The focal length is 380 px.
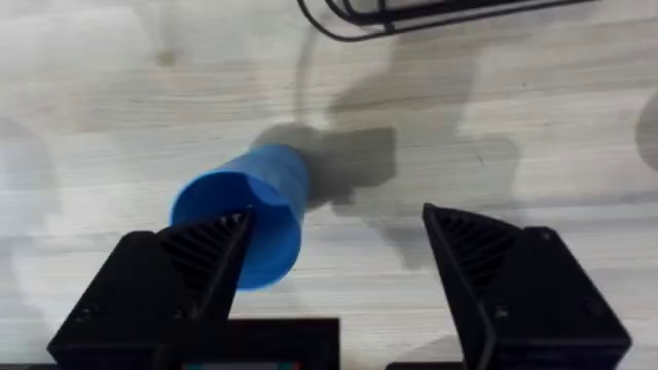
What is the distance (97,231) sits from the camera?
346 millimetres

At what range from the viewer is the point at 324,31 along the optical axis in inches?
10.72

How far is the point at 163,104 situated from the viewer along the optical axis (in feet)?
0.987

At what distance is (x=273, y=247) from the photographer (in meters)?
0.259

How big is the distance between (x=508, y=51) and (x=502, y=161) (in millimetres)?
81

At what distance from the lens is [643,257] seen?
30.6cm

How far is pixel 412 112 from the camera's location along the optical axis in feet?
0.933

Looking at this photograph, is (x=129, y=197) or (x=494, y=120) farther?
(x=129, y=197)

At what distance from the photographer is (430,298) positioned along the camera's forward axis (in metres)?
0.338

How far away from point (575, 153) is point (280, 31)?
0.239m

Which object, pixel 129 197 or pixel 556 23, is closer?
pixel 556 23

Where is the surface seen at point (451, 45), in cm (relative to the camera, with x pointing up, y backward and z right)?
(9.5, -26.7, 8.4)

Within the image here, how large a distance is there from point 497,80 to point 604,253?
172 mm

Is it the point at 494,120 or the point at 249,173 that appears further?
the point at 494,120

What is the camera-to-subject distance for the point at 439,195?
0.304 m

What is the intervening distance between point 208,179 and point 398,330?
231mm

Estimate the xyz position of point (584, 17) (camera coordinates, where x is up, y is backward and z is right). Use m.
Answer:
(0.110, -0.254, 0.170)

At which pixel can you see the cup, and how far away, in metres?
(271, 243), 0.266 metres
